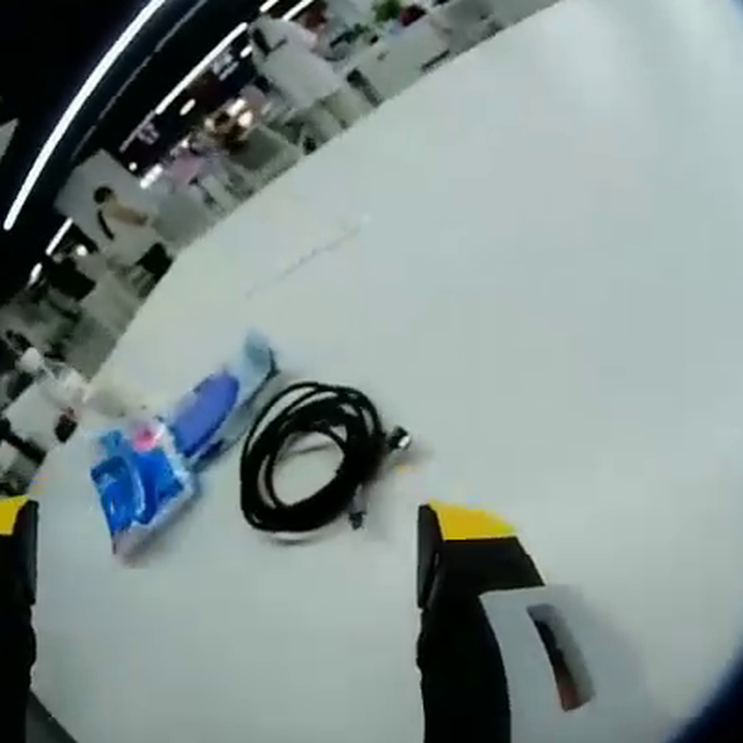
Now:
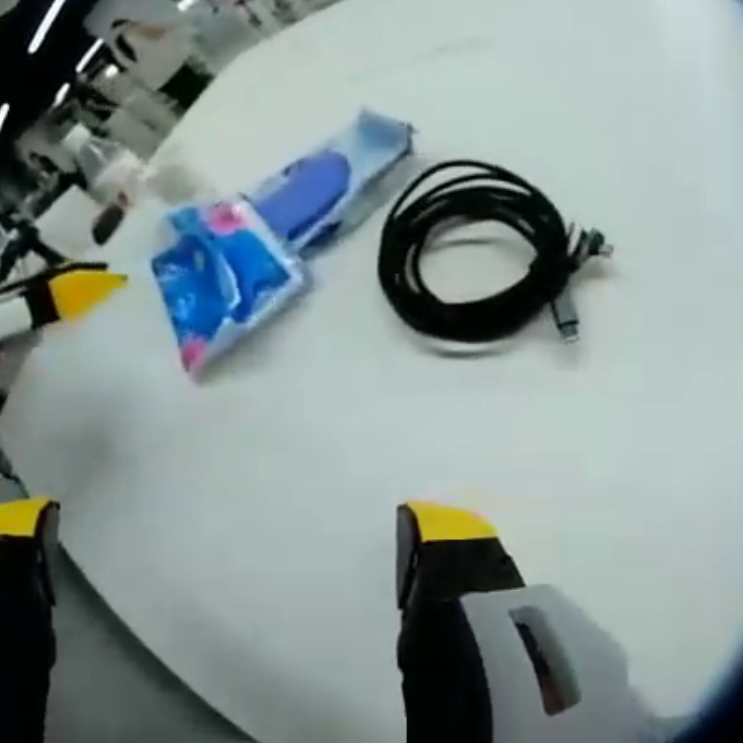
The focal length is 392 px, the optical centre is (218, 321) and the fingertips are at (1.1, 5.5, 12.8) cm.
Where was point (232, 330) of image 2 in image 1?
[138, 530]
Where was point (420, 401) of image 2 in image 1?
[262, 578]
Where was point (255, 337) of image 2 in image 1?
[159, 535]
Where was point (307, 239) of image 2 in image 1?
[198, 455]
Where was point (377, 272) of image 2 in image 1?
[240, 484]
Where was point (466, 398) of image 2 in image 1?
[292, 574]
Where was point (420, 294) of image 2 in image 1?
[266, 500]
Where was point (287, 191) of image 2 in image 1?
[194, 409]
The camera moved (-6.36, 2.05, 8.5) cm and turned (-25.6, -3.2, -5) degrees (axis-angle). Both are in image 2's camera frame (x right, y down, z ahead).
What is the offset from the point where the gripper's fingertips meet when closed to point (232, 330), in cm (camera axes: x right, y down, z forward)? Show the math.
Same point in image 1: (138, 530)
Lens distortion: too large to triangulate
Depth ~ 24.5 cm
Right of the camera = (x - centre x) * depth / focal length = (232 - 218) * 24.5 / 392 = 0.9 cm
Down from the camera = (y - centre y) * depth / focal length = (330 - 321) * 24.5 / 392 = 0.6 cm
Offset = (right, down, depth) - fingertips = (0.9, 0.6, 24.5) - (1.1, 5.5, 12.8) = (-0.2, -4.9, 11.7) cm
Between the fingers? no
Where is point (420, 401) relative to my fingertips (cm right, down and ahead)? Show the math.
Same point in image 1: (262, 578)
Lens distortion: too large to triangulate
Depth ~ 15.8 cm
Right of the camera ~ 9.1 cm
Down from the camera ~ 3.7 cm
Offset = (right, down, depth) - fingertips = (9.1, 3.7, 15.8) - (1.1, 5.5, 12.8) = (8.0, -1.8, 3.0) cm
Between the fingers? no
